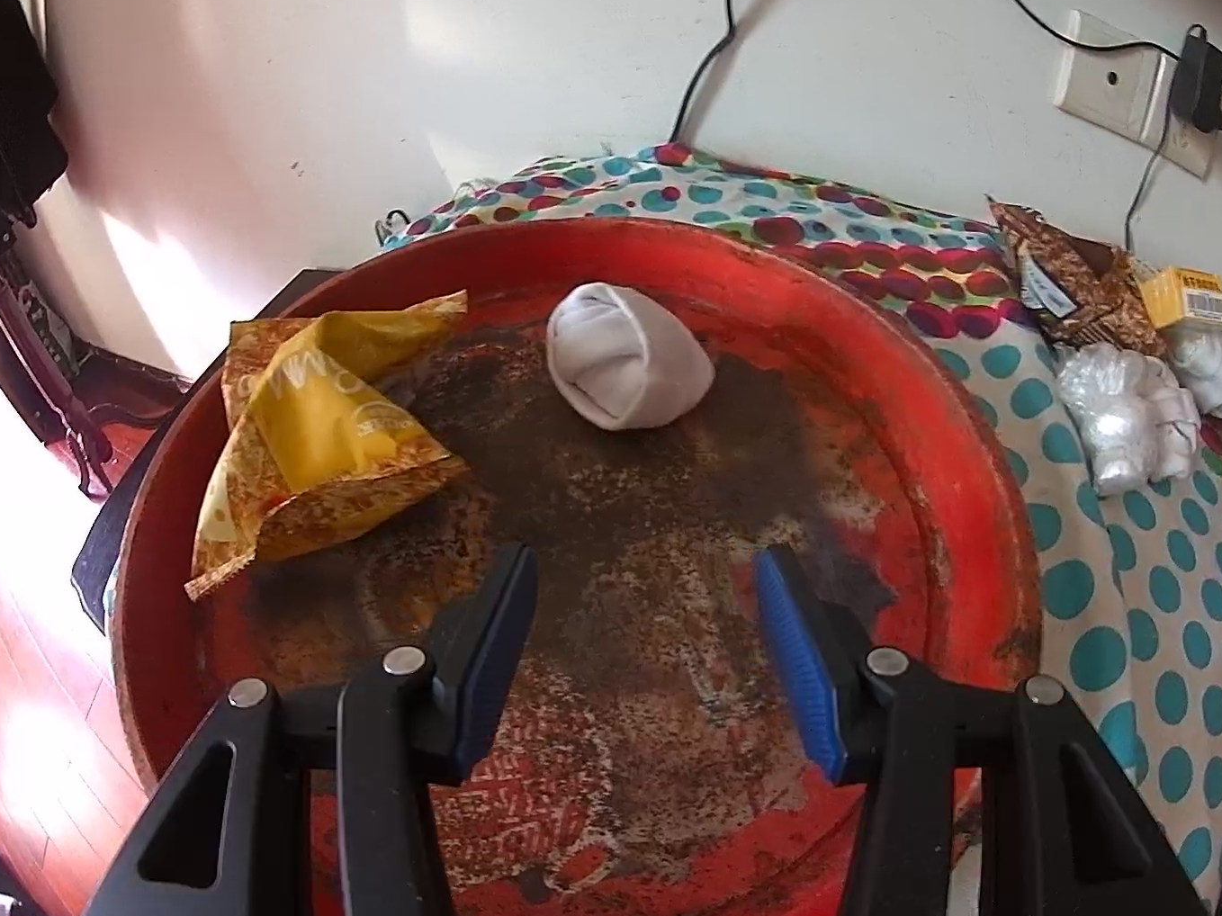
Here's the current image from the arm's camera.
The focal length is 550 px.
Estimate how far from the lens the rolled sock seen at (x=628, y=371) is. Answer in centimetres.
Its depth is about 20.1 centimetres.
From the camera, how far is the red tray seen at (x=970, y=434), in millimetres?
174 millimetres or so.
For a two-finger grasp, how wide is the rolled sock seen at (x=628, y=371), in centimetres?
roughly 6.3 centimetres
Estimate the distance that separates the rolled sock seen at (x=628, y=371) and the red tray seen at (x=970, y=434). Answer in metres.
That's roughly 0.128 metres.
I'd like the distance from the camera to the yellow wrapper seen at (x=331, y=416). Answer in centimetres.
Maybe 14.9 centimetres.
